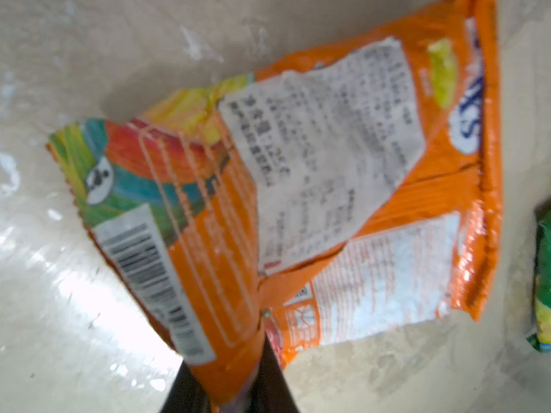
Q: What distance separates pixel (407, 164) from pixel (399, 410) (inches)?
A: Approximately 9.1in.
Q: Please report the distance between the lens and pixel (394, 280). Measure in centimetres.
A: Approximately 10.8cm.
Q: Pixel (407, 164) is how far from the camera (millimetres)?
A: Approximately 85mm.
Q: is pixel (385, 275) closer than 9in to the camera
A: Yes.
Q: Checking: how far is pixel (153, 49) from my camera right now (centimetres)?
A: Approximately 7.0cm.
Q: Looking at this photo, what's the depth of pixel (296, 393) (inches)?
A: Approximately 6.5in.
